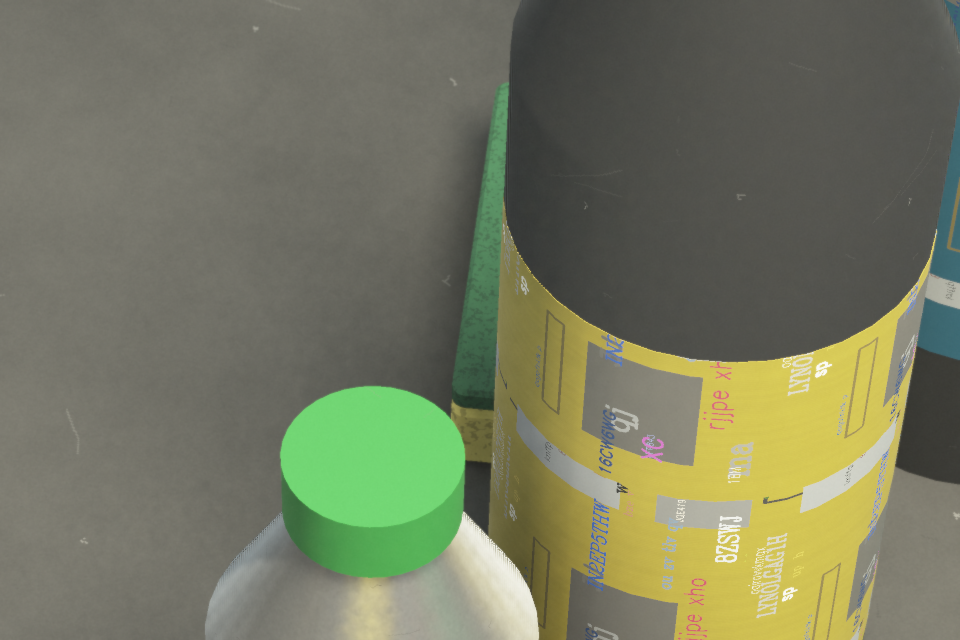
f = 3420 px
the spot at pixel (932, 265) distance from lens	70.8 centimeters
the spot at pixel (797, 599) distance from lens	62.9 centimeters
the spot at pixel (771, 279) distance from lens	56.0 centimeters
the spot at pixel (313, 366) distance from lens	77.2 centimeters
